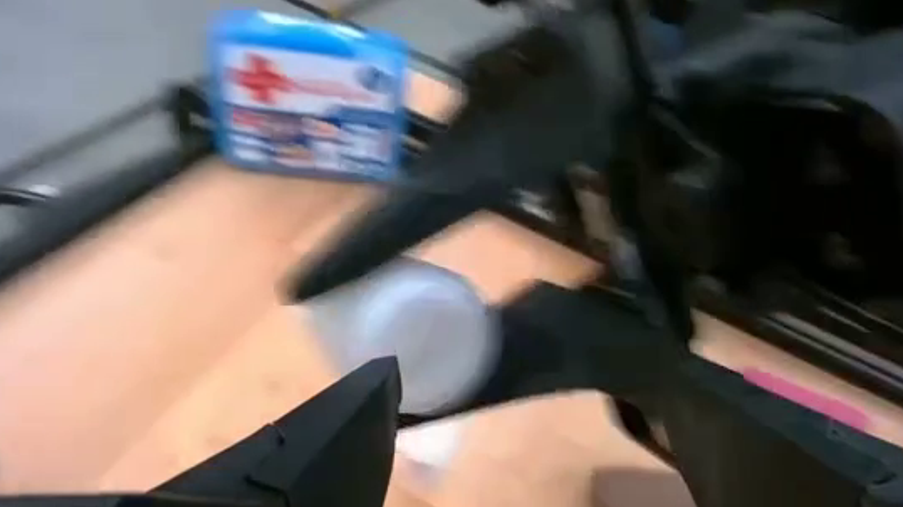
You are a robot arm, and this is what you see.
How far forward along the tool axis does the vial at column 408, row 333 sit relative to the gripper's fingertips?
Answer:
1.1cm
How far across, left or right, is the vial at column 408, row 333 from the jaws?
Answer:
left by 2.6cm
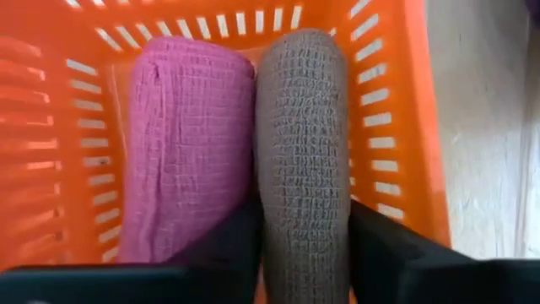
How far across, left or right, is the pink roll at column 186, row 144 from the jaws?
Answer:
left by 3.7cm
